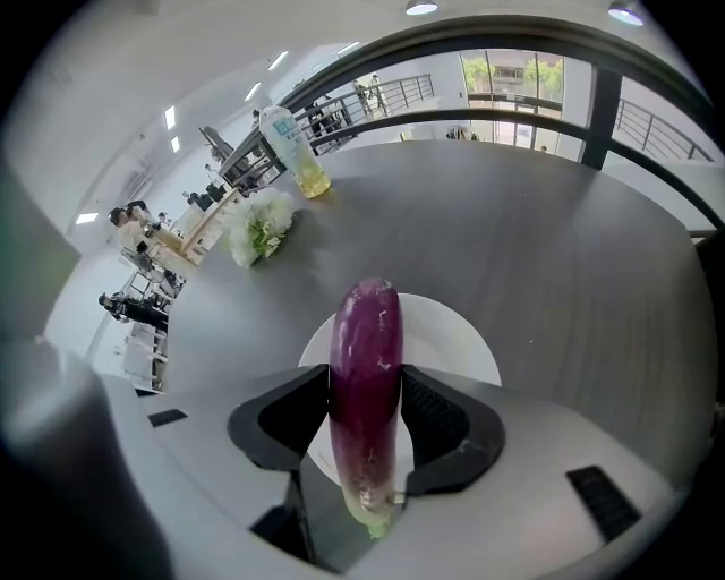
The surface at (428, 204) sits 200 millimeters from the camera.
Between the surface at (428, 204) and the surface at (335, 357), the distance is 208 millimeters.
Along the camera's viewing axis, the surface at (310, 219) is 291 millimeters out.
From the viewpoint, the surface at (279, 245) is farther than the surface at (335, 357) by approximately 201 millimeters.
Seen from the camera, the surface at (508, 347) lies at a depth of 98 millimeters.
From the viewpoint of this photo, the surface at (421, 399) is 70 millimeters away.
The distance separating the surface at (421, 399) and the surface at (310, 219) is roughly 306 millimeters.
The 3D distance between the surface at (279, 245) and the surface at (325, 254) comes to 124 millimeters.
